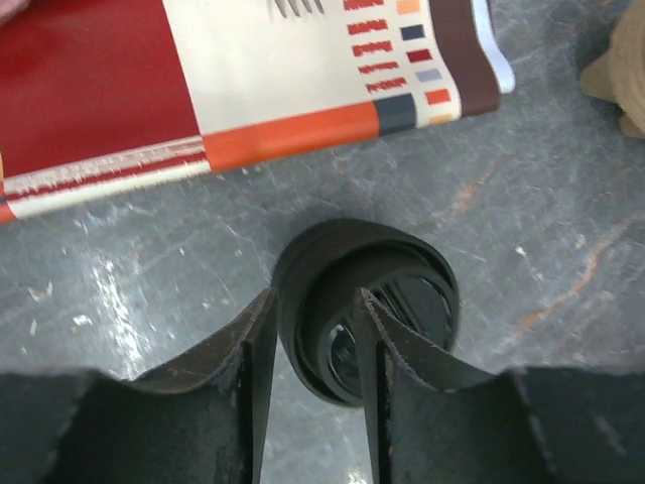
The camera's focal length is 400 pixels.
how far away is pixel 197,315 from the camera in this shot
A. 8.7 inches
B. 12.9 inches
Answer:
A
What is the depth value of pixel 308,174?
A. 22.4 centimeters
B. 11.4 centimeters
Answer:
A
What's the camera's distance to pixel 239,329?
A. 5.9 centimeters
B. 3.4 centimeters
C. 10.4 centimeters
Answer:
C
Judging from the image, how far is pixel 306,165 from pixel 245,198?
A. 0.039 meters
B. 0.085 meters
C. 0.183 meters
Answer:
A
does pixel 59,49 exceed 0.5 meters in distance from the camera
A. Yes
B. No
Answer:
B
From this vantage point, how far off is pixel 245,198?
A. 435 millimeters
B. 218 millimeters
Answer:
B
